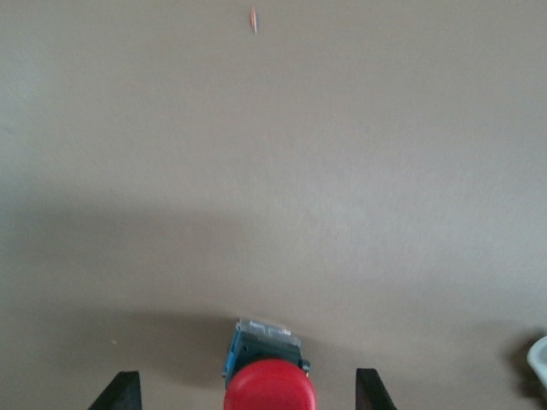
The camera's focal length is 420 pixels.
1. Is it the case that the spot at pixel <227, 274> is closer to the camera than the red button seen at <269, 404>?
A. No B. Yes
A
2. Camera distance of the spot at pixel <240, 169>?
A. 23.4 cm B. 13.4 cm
A
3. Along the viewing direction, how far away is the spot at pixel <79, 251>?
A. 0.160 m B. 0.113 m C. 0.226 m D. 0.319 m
C
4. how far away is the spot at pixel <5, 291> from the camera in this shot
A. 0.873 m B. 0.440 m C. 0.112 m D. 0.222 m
D
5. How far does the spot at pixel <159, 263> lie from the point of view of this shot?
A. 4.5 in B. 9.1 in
B
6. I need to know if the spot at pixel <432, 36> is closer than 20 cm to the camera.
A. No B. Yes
A
